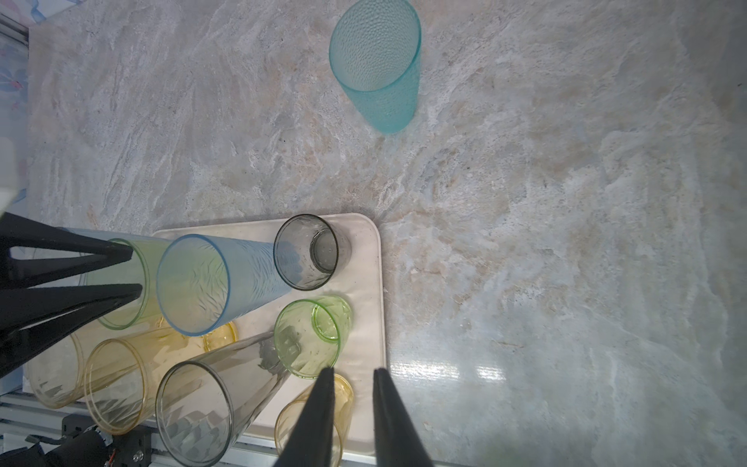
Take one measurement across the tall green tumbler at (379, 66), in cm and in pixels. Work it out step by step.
Physical size ≈ 7.8 cm
Edges: (330, 66), (419, 66)
Size in pixels = 419 - 330 = 89 px
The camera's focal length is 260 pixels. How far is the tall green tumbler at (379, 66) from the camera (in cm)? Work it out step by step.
Depth = focal length · physical size / size in pixels = 260 · 7.8 / 89 = 22.8 cm
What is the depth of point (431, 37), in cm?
32.5
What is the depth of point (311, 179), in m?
0.361
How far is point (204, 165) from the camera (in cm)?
41.2
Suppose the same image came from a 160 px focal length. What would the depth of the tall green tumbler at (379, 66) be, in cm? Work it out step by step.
Depth = focal length · physical size / size in pixels = 160 · 7.8 / 89 = 14.0 cm
